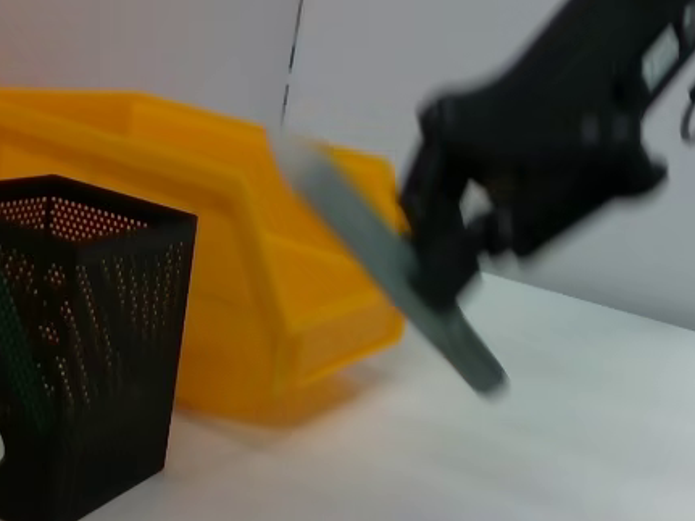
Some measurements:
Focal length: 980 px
Input: Checking: how far is the holder at (57, 345) from my camera right now?
(A) 0.48 metres
(B) 0.23 metres
(C) 0.16 metres
(D) 0.33 metres
Output: D
Input: From where this photo was taken, how far away is the spot at (102, 437)?
(A) 0.25 metres
(B) 0.36 metres
Output: B
Input: Camera distance of the spot at (386, 433)?
(A) 0.31 metres
(B) 0.19 metres
(C) 0.49 metres
Output: C
